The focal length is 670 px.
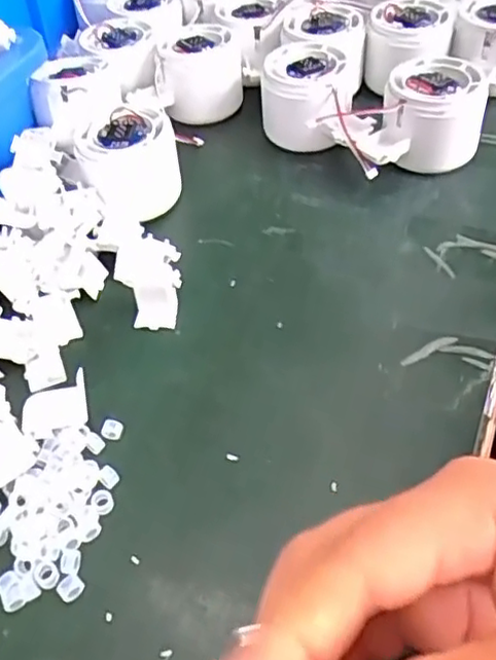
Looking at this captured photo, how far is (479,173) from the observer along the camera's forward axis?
417 mm

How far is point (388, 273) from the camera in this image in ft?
1.199

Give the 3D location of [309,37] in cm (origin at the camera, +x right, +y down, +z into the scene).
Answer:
(4.1, -19.5, 43.9)

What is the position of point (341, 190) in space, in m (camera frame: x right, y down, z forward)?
(0.058, -0.087, 0.416)

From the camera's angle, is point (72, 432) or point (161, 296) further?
point (161, 296)

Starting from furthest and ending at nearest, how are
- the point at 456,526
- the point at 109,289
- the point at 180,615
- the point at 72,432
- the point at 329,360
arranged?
the point at 109,289
the point at 329,360
the point at 72,432
the point at 180,615
the point at 456,526

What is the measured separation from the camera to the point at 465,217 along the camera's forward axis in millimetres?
391

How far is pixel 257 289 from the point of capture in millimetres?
362

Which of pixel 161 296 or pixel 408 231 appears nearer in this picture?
pixel 161 296

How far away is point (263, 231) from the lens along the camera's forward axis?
39.3cm

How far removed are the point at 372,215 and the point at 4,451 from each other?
0.239m

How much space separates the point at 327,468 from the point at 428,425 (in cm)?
5.0

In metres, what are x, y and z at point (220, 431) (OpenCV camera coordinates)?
(-0.012, 0.045, 0.306)

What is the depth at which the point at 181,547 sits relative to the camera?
0.274m

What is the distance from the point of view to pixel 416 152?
40.4cm

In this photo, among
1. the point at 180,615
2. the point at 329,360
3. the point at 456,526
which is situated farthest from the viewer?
the point at 329,360

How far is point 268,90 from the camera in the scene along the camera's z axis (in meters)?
0.416

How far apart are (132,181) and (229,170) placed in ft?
0.261

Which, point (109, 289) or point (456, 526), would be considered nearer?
point (456, 526)

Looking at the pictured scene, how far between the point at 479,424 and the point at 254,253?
0.496 ft

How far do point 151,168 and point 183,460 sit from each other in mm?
174

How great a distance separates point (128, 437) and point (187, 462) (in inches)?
1.16

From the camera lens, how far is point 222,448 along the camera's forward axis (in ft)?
0.984
